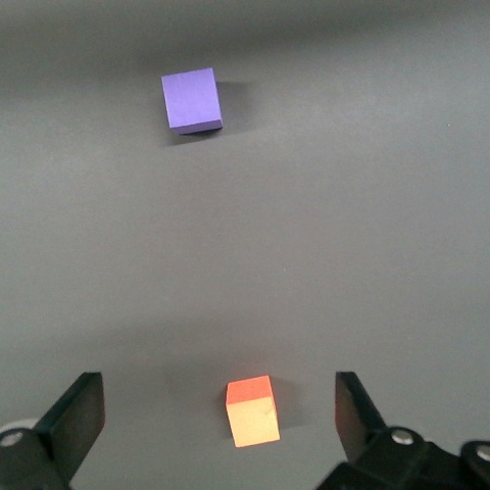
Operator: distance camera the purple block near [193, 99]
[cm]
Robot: 46.4 cm.
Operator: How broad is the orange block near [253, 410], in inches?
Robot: 2.5 in.
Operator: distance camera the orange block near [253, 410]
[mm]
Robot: 518 mm.
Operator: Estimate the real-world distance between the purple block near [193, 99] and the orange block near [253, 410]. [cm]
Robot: 40.0 cm.
